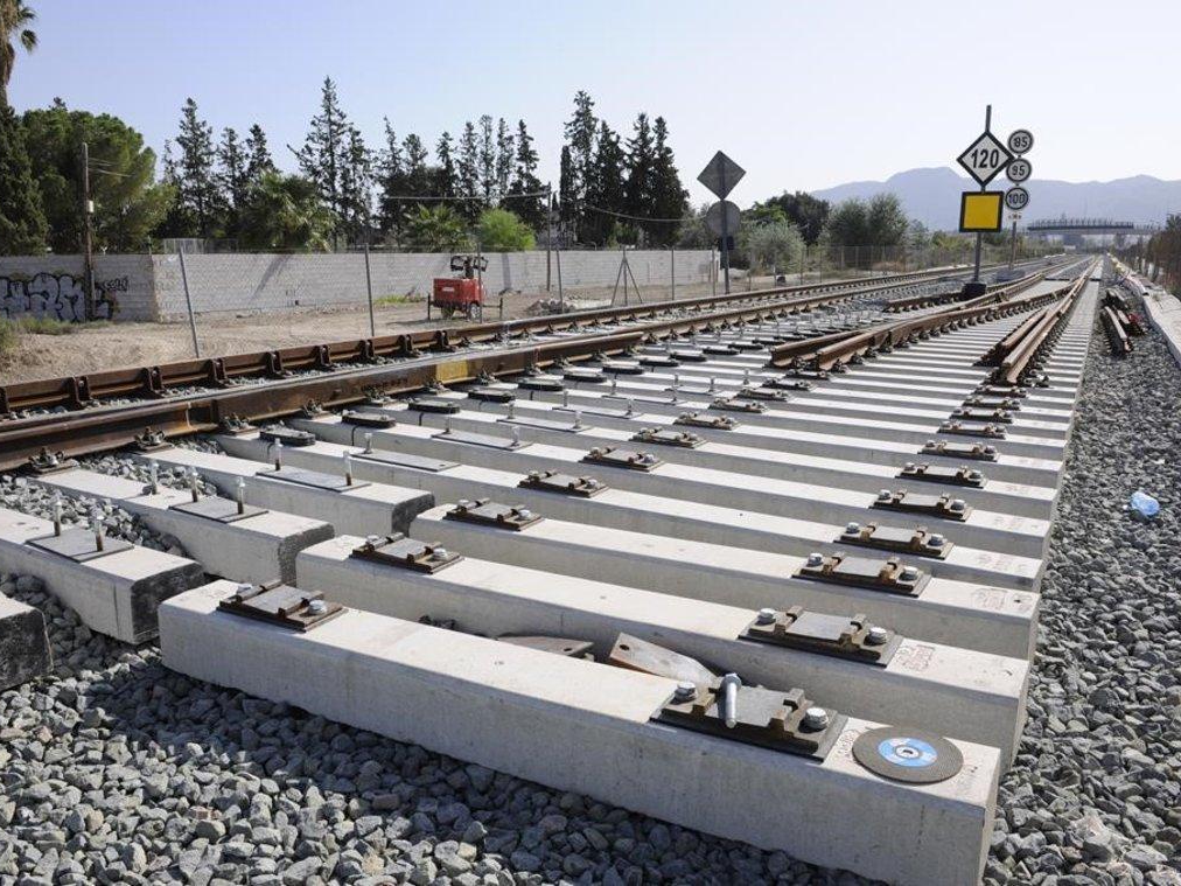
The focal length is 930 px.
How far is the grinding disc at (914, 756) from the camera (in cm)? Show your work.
Endpoints: (852, 744), (961, 770)
Physical size ≈ 29.5 cm
Apparent size = sqrt((961 - 852)^2 + (770 - 744)^2) = 112 px
Depth = focal length * physical size / apparent size = 930 * 29.5 / 112 = 245.0 cm
